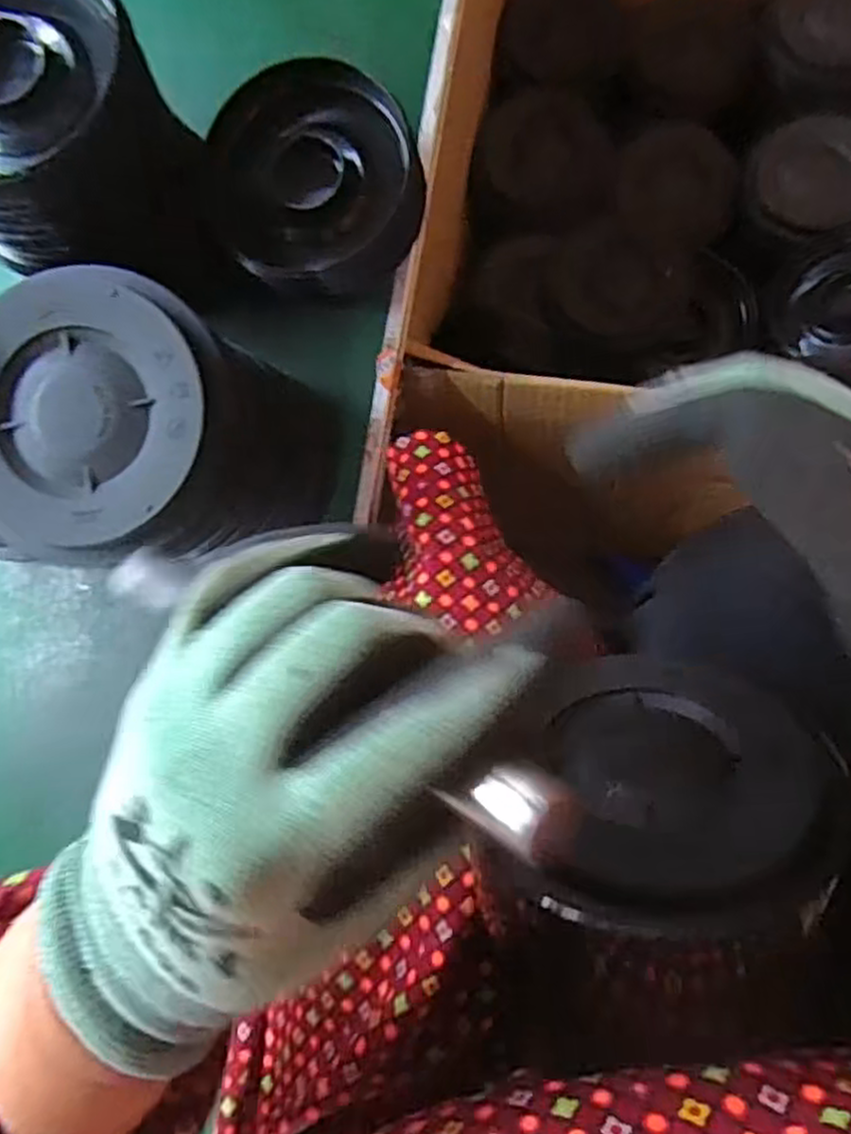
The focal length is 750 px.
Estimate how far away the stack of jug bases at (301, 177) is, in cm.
44.7
